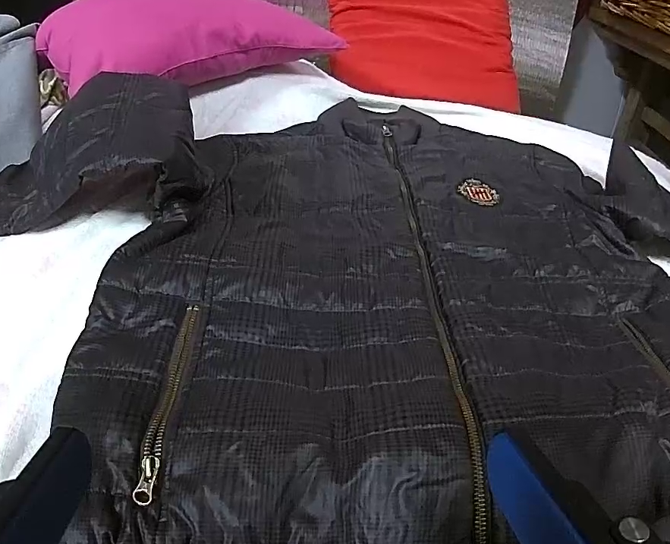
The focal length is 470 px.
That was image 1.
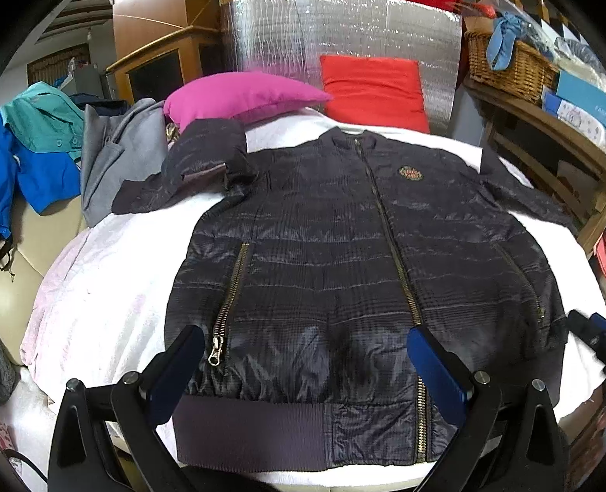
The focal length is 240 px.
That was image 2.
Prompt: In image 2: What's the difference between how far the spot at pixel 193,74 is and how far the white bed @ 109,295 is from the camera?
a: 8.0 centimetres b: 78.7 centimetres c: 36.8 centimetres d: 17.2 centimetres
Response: c: 36.8 centimetres

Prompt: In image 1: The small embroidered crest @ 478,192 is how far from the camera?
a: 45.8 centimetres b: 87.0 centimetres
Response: a: 45.8 centimetres

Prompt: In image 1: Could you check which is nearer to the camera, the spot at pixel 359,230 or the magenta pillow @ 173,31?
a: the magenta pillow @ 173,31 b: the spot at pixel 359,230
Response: b: the spot at pixel 359,230

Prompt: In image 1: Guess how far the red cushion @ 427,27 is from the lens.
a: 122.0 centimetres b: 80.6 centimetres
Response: b: 80.6 centimetres

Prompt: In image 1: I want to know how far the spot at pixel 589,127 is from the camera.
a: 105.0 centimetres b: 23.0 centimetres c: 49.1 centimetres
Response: a: 105.0 centimetres

